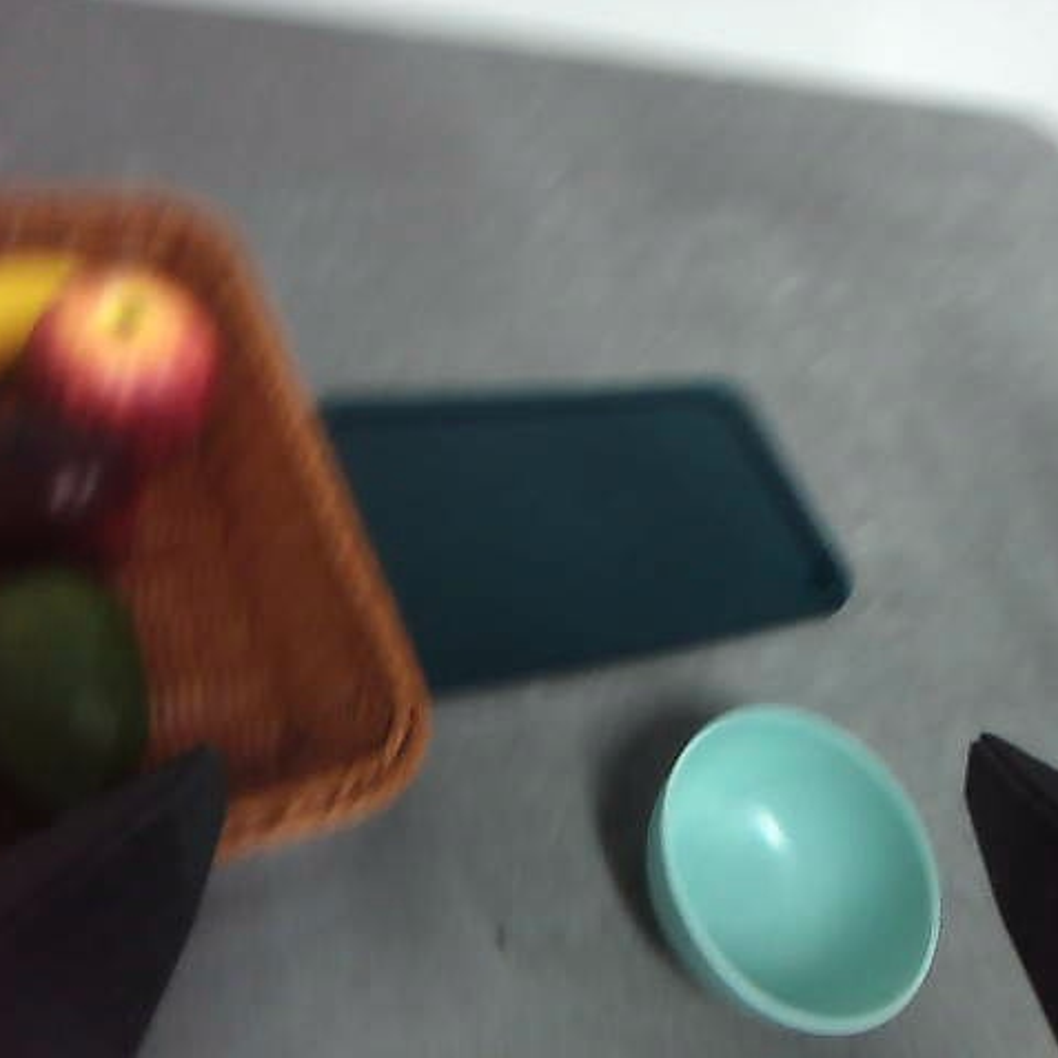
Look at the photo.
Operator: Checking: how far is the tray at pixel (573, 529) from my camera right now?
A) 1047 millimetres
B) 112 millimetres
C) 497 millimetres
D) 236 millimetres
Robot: C) 497 millimetres
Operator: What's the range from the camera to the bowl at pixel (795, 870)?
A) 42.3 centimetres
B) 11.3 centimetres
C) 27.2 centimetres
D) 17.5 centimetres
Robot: A) 42.3 centimetres
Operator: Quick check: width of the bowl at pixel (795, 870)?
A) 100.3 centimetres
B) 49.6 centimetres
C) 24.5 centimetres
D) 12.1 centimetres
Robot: D) 12.1 centimetres
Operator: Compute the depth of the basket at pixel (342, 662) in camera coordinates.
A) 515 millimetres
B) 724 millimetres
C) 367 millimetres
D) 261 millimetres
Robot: C) 367 millimetres
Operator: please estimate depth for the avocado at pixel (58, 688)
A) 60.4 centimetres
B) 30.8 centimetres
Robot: B) 30.8 centimetres
